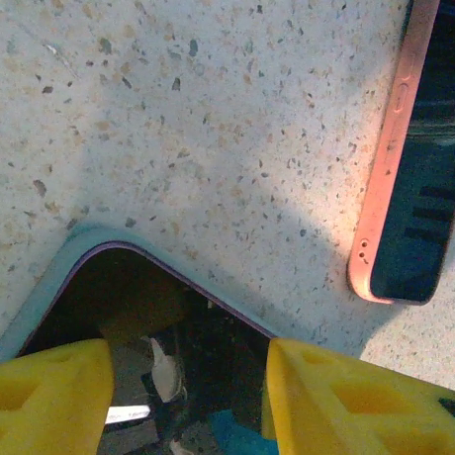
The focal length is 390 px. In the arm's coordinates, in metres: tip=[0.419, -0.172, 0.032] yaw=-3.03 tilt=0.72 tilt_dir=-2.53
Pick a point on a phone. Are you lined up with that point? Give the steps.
Phone: pixel (449, 45)
Going straight down, the gripper lands at: (151, 335)
Offset right in the image ~ 0.152 m
Offset up in the image ~ 0.099 m
Image right, in the arm's axes = (cos(yaw), sin(yaw)) = (cos(-3.03), sin(-3.03)) = (-0.994, -0.111)
Image up, in the arm's axes = (-sin(yaw), cos(yaw)) = (0.111, -0.994)
Move = offset right * image right + offset up * image up = 0.152 * (-0.994, -0.111) + 0.099 * (0.111, -0.994) = (-0.140, -0.115) m
Target = tip + move = (0.419, -0.172) + (-0.140, -0.115) = (0.279, -0.287) m
Length of the move = sqrt((-0.140)**2 + (-0.115)**2) = 0.181 m
Lined up (within 0.02 m)? 0.181 >= 0.02, so no
